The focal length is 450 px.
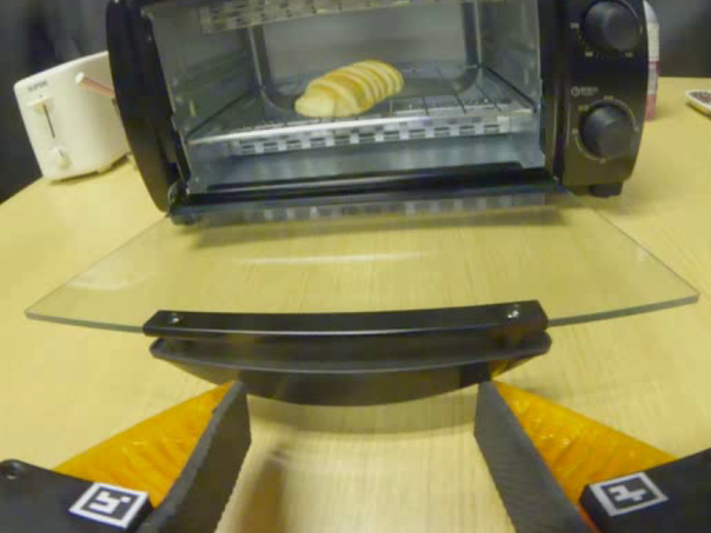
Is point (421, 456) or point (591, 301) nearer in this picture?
point (421, 456)

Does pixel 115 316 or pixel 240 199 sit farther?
pixel 240 199

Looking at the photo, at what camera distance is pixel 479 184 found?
288 millimetres

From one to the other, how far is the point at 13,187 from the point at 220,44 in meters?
0.716

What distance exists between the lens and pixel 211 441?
0.111 metres

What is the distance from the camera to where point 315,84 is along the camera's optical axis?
289 mm

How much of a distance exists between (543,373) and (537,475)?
0.342 ft

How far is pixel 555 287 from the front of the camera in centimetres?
22.8

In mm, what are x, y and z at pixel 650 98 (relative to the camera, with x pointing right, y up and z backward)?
(348, 213, -412)

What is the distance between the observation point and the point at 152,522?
70 millimetres

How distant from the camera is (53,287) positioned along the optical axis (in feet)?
0.939

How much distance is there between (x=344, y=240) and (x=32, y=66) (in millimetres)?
911

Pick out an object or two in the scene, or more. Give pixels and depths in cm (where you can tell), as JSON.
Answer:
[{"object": "toaster oven", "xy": [381, 78], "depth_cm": 30.6}, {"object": "glass door", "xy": [354, 263]}, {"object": "door handle", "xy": [349, 322]}]

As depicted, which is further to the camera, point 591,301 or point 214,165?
point 214,165

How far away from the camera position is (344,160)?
1.043 ft

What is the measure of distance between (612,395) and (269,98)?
0.417 metres

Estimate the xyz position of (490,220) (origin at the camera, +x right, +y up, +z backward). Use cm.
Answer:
(9.0, 3.4, -29.2)

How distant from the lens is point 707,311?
0.191 meters
